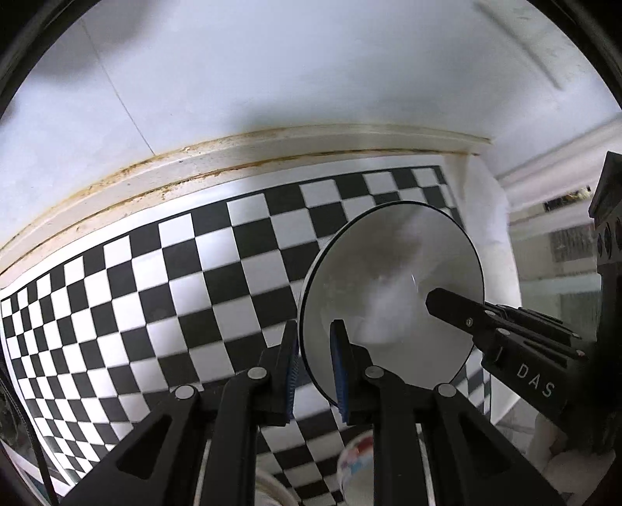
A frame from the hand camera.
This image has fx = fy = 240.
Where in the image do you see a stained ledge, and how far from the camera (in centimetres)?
(233,156), 24.5 centimetres
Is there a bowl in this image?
Yes.
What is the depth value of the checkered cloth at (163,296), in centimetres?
22.2 centimetres.
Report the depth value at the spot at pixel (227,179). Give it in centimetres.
25.6 centimetres from the camera.
